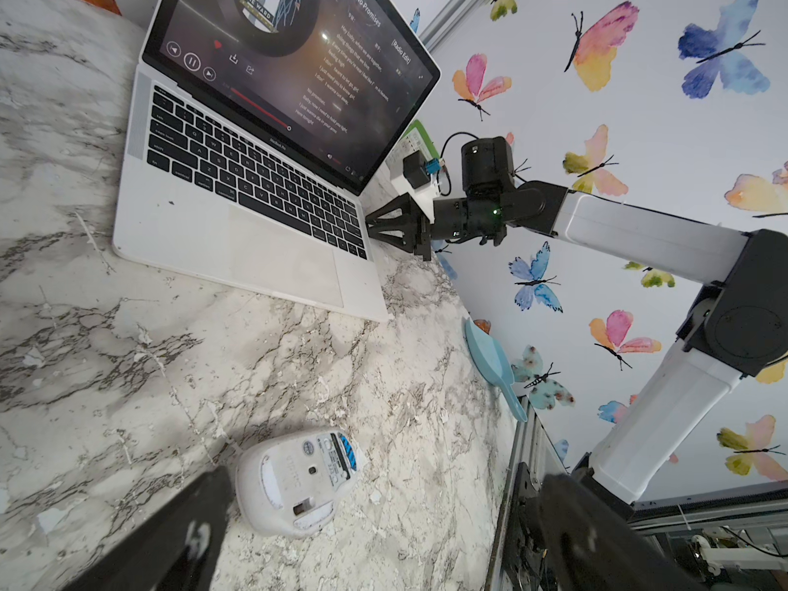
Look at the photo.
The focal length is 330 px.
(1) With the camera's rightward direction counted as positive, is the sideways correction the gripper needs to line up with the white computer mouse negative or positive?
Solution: Negative.
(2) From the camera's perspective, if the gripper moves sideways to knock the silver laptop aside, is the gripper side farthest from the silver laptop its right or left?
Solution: Right.
